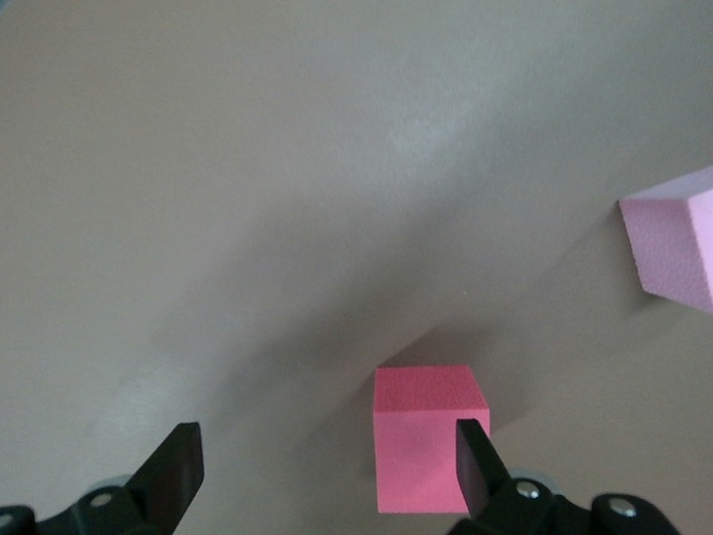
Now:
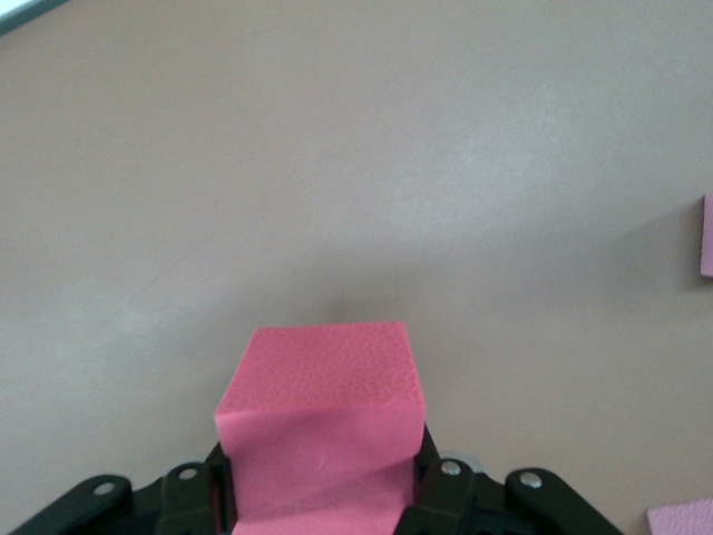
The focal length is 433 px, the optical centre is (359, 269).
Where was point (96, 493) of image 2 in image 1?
on the gripper
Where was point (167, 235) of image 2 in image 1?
[47, 445]
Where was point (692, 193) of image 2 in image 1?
[604, 209]
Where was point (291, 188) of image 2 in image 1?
[156, 353]
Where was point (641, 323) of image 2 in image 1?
[597, 371]
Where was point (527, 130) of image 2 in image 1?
[390, 202]
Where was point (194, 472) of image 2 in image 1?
on the gripper
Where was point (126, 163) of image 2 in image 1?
out of view
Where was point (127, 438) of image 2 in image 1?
out of view
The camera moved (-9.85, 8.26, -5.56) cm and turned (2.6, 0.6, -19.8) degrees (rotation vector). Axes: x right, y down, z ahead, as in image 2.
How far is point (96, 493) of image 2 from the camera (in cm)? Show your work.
Match in image 1: it moves with the camera, so can't triangulate
Depth by eye ≈ 10.2 cm
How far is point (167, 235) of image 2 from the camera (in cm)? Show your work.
Match in image 1: (47, 445)
Lens distortion: small
Without the rotation = (47, 445) rotated by (-2.6, -0.6, 19.8) degrees = (-10, 349)
Parallax in x = -10 - 167 = -177 px
Pixels from centre = -10 - 359 = -369 px
Depth = (focal length × move right - pixels from centre × move ahead) / parallax = (433 × (-9.85) - (-369) × (-5.56)) / (-177) = (-4265.05 - 2051.64) / (-177) = -6316.69 / (-177) = 35.7 cm
